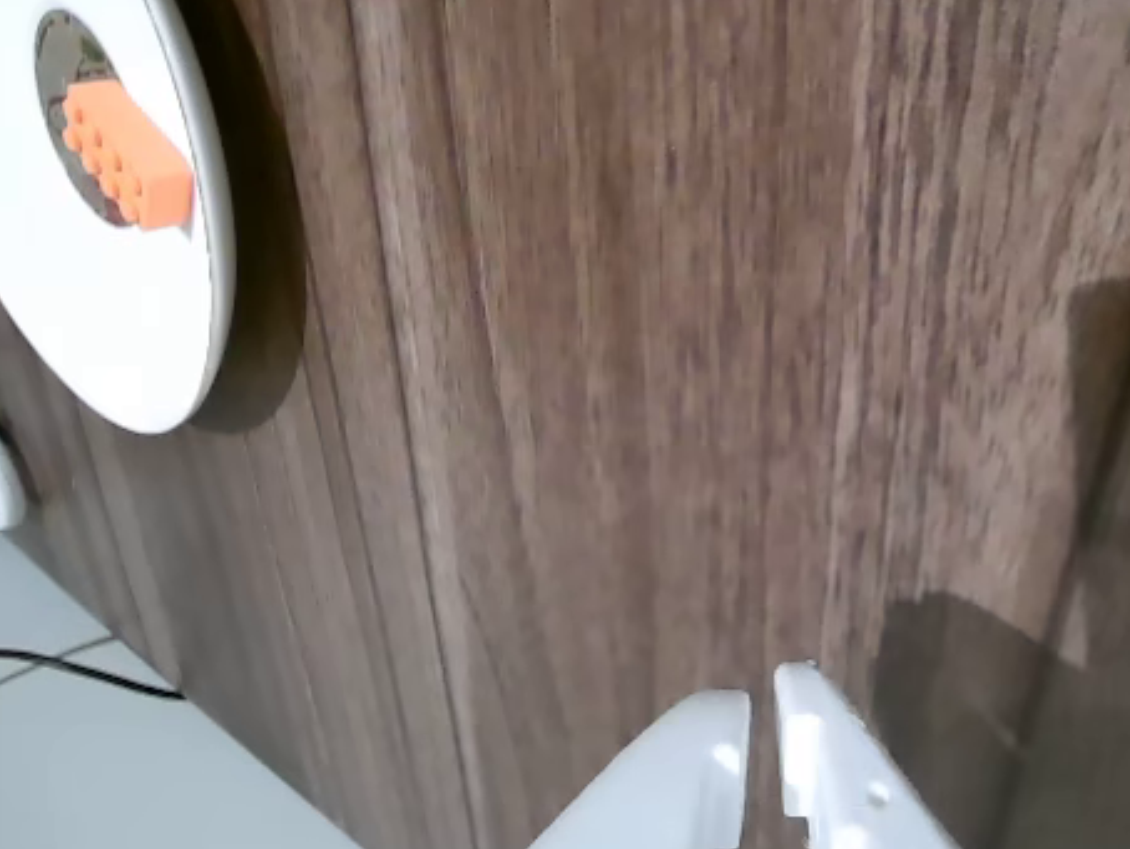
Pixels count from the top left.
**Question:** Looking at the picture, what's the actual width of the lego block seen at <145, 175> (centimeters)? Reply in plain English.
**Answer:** The lego block seen at <145, 175> measures 1.9 cm across.

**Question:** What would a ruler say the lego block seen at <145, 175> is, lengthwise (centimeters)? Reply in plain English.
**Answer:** Measured end to end, the lego block seen at <145, 175> is approximately 4.4 cm.

